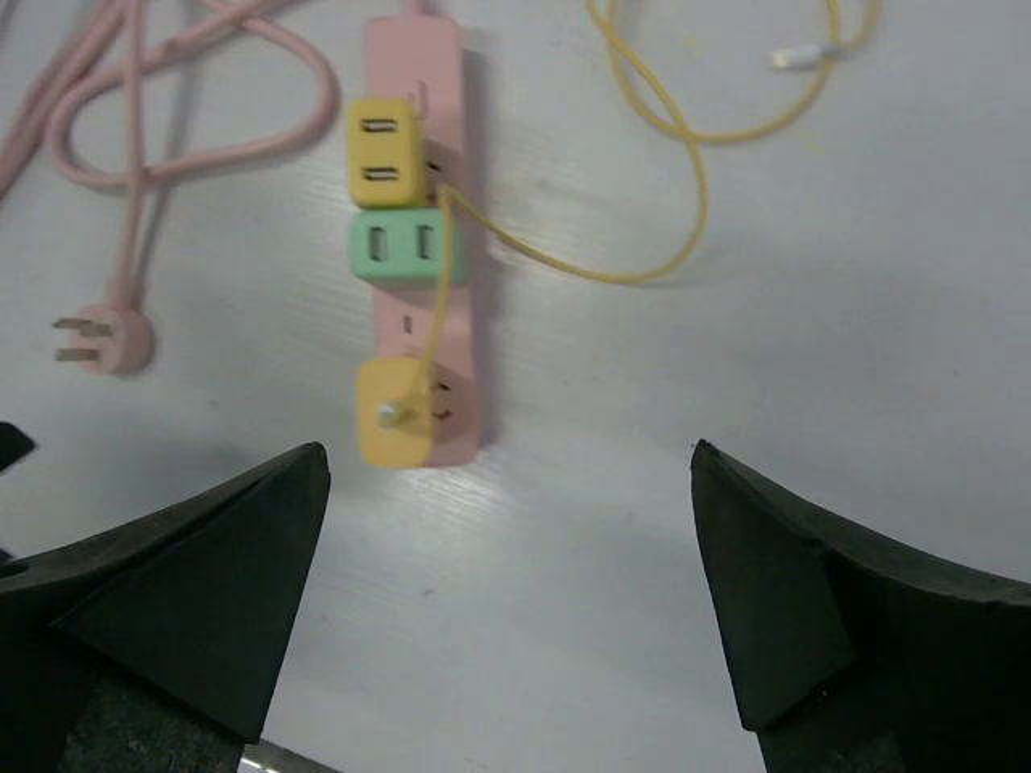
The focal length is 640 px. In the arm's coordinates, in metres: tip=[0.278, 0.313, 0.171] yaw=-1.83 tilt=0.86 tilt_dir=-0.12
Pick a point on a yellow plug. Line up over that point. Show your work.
Yellow plug: pixel (384, 136)
Where the gripper would land: (572, 413)
Offset right in the picture ≈ -0.062 m
Offset up in the picture ≈ 0.107 m
Picture right, in the arm's axes = (cos(yaw), sin(yaw)) = (cos(-1.83), sin(-1.83)) = (-0.256, -0.967)
Picture up, in the arm's axes = (-sin(yaw), cos(yaw)) = (0.967, -0.256)
Move = offset right * picture right + offset up * picture up = -0.062 * (-0.256, -0.967) + 0.107 * (0.967, -0.256) = (0.119, 0.033) m
Target = tip + move = (0.278, 0.313) + (0.119, 0.033) = (0.397, 0.346) m
Length of the move = sqrt(0.119^2 + 0.033^2) = 0.123 m
Lined up already (within 0.02 m)? 0.123 >= 0.02, so no
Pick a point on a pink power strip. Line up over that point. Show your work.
Pink power strip: pixel (413, 49)
Where the gripper would land: (572, 413)
Offset right in the picture ≈ -0.067 m
Offset up in the picture ≈ 0.161 m
Picture right, in the arm's axes = (cos(yaw), sin(yaw)) = (cos(-1.83), sin(-1.83)) = (-0.256, -0.967)
Picture up, in the arm's axes = (-sin(yaw), cos(yaw)) = (0.967, -0.256)
Move = offset right * picture right + offset up * picture up = -0.067 * (-0.256, -0.967) + 0.161 * (0.967, -0.256) = (0.173, 0.024) m
Target = tip + move = (0.278, 0.313) + (0.173, 0.024) = (0.451, 0.337) m
Length of the move = sqrt(0.173^2 + 0.024^2) = 0.175 m
Lined up already (within 0.02 m)? 0.175 >= 0.02, so no
